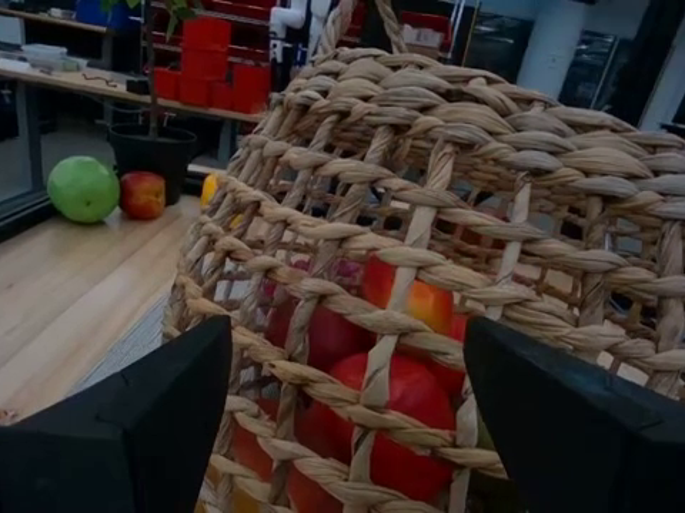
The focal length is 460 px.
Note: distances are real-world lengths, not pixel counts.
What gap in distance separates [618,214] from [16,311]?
0.443 metres

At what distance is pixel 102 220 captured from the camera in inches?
23.27

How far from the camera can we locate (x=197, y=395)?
0.266 ft

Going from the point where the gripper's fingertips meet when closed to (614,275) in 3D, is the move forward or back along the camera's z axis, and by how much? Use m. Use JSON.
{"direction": "forward", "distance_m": 0.030}

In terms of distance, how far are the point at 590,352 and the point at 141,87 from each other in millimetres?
2569

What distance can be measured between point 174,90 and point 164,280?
190.0cm

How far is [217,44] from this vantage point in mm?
2093

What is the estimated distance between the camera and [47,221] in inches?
21.95

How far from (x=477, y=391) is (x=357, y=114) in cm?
10.6

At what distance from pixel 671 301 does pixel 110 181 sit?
1.959 feet

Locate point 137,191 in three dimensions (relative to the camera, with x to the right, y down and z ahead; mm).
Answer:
(-273, -86, 598)

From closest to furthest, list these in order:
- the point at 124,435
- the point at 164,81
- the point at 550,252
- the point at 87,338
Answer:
the point at 124,435
the point at 550,252
the point at 87,338
the point at 164,81

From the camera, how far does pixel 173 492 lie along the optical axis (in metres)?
0.072

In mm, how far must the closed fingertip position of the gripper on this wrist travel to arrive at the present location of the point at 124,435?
62

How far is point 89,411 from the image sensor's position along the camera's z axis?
0.060 m

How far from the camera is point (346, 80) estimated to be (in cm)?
17.5

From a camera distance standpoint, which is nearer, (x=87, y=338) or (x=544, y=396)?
(x=544, y=396)

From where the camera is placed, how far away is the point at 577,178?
5.93 inches

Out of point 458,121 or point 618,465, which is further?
point 458,121

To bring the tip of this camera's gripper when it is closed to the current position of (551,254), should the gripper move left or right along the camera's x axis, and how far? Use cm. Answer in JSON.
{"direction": "right", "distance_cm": 5.9}

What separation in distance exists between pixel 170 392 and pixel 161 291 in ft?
1.387

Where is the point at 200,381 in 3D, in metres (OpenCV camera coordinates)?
(-0.026, 0.023, 0.082)

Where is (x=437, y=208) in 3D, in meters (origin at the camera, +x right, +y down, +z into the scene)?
(0.029, -0.015, 0.144)

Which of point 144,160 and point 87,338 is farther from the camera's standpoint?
point 144,160

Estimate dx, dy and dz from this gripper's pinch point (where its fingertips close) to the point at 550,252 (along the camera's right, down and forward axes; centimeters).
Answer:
(5.8, -2.1, 3.2)

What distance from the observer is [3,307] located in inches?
15.17

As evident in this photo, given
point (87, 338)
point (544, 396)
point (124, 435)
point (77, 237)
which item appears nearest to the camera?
point (124, 435)
